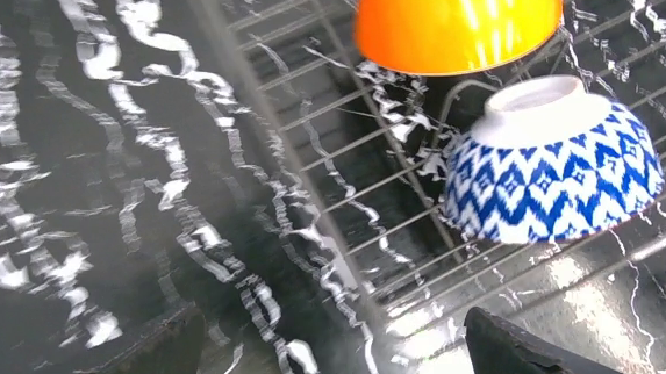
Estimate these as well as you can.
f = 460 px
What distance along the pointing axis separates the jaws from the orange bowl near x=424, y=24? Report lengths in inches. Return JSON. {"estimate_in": 6.2}
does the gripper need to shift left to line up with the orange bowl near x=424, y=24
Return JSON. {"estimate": false}
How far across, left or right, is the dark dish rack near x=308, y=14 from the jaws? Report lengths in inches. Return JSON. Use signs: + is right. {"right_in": -1.0}
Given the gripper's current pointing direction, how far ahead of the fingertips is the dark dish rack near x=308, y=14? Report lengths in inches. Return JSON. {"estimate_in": 10.3}
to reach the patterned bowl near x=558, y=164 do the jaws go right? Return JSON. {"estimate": true}
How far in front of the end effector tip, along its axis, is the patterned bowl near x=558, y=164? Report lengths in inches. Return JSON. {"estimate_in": 3.5}
